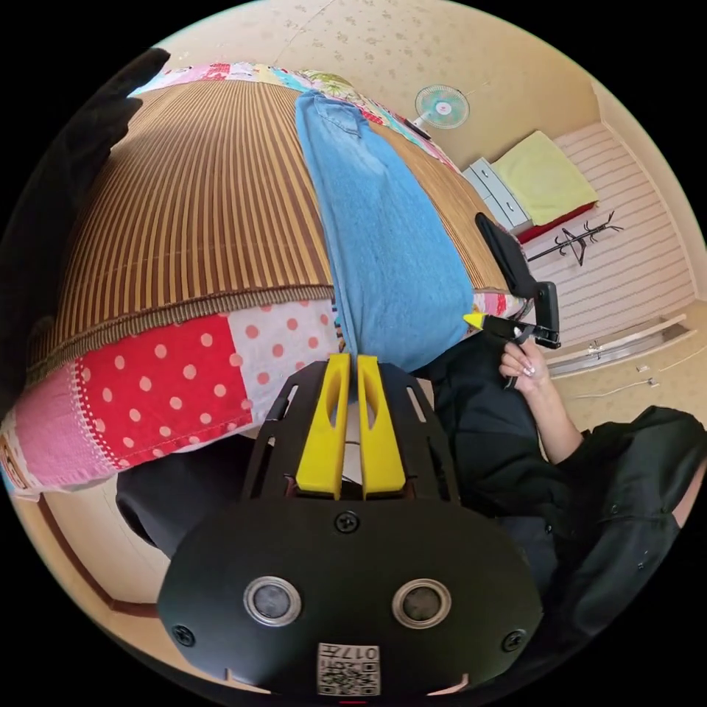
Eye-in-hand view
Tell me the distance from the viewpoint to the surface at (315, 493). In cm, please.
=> 6.0
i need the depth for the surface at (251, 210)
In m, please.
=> 0.165
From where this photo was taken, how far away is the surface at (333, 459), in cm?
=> 6.9
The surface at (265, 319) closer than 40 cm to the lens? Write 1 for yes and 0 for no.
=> 1
